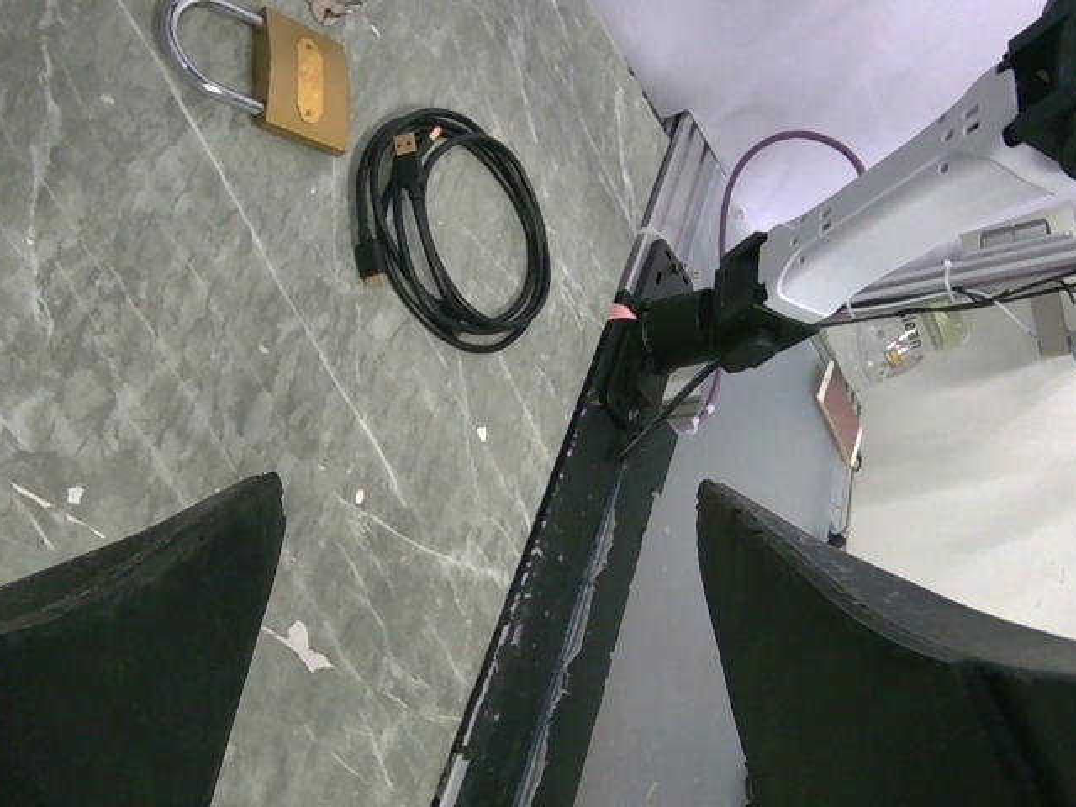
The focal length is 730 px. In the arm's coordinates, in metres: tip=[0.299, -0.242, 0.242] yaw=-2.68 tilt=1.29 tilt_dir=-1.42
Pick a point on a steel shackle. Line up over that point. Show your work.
Steel shackle: at (219, 91)
Going straight down, the gripper lands at: (103, 544)
Offset right in the picture ≈ 0.016 m
Offset up in the picture ≈ 0.225 m
Picture right, in the arm's axes = (cos(yaw), sin(yaw)) = (cos(-2.68), sin(-2.68)) = (-0.895, -0.445)
Picture up, in the arm's axes = (-sin(yaw), cos(yaw)) = (0.445, -0.895)
Move = offset right × picture right + offset up × picture up = 0.016 × (-0.895, -0.445) + 0.225 × (0.445, -0.895) = (0.086, -0.208) m
New position = tip + move = (0.299, -0.242) + (0.086, -0.208) = (0.385, -0.450) m
Length of the move = √(0.086² + (-0.208)²) = 0.225 m
Lined up already (within 0.02 m)? 0.225 ≥ 0.02, so no
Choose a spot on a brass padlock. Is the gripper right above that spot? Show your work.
Brass padlock: at (298, 105)
Going straight down, the gripper lands at: (103, 544)
Offset right in the picture ≈ 0.054 m
Offset up in the picture ≈ 0.234 m
Picture right, in the arm's axes = (cos(yaw), sin(yaw)) = (cos(-2.68), sin(-2.68)) = (-0.895, -0.445)
Picture up, in the arm's axes = (-sin(yaw), cos(yaw)) = (0.445, -0.895)
Move = offset right × picture right + offset up × picture up = 0.054 × (-0.895, -0.445) + 0.234 × (0.445, -0.895) = (0.056, -0.233) m
New position = tip + move = (0.299, -0.242) + (0.056, -0.233) = (0.355, -0.475) m
Length of the move = √(0.056² + (-0.233)²) = 0.240 m
Lined up (within 0.02 m)? 0.240 ≥ 0.02, so no
